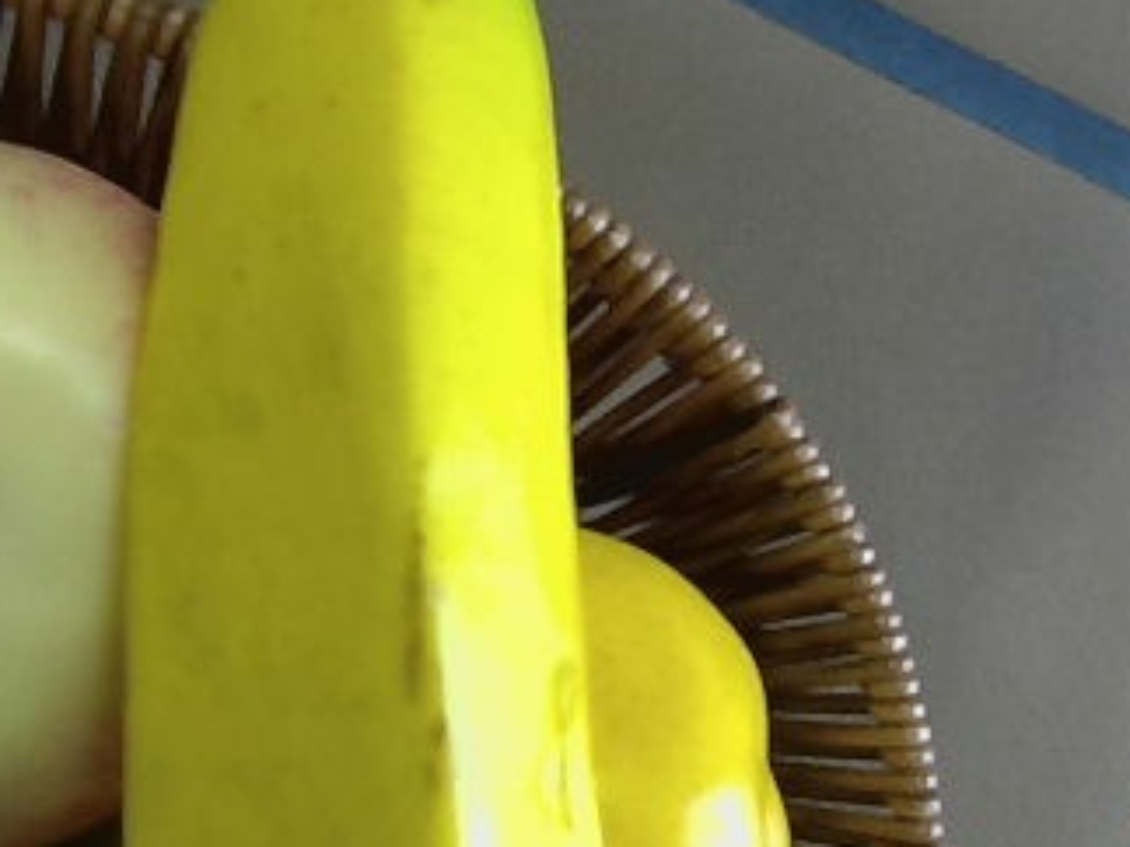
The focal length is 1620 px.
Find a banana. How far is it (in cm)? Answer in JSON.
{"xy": [365, 838], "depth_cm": 13.6}
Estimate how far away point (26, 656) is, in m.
0.157
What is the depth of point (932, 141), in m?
0.256
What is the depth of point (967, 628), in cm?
26.1
